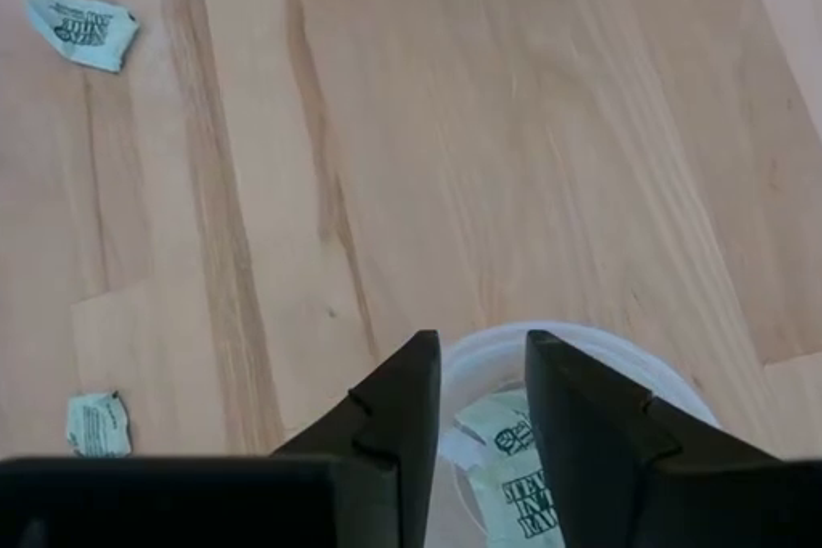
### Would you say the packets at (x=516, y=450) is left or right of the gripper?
right

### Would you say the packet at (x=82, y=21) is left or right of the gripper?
left

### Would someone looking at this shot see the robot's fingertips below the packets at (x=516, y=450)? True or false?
false

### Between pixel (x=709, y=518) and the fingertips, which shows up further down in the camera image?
pixel (x=709, y=518)

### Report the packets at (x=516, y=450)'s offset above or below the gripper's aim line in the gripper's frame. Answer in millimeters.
72 down

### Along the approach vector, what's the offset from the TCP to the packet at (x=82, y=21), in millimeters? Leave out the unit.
189

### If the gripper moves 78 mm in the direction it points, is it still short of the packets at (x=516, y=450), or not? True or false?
false

